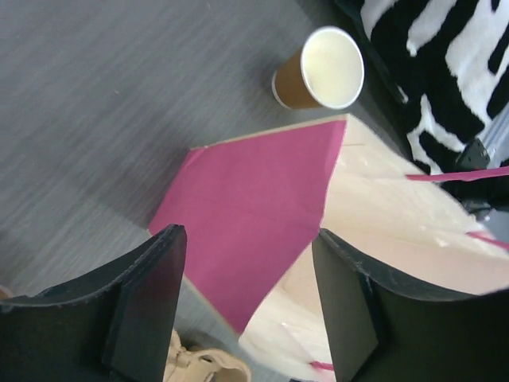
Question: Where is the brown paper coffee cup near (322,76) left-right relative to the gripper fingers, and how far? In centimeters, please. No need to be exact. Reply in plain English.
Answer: I'd say 9cm right.

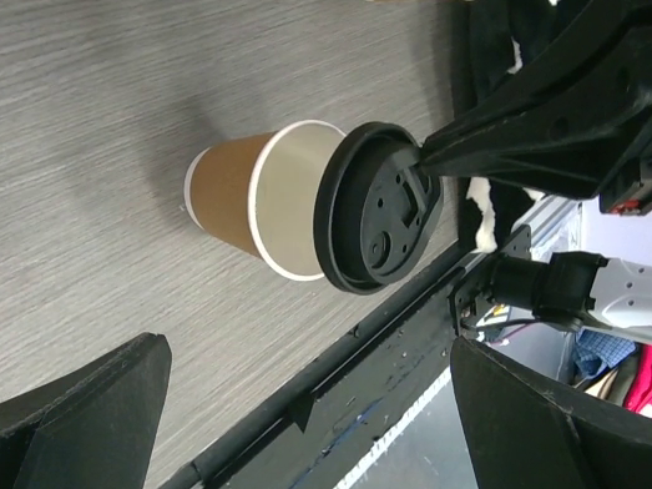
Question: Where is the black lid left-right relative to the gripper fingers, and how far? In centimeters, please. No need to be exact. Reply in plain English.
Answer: I'd say 3cm right.

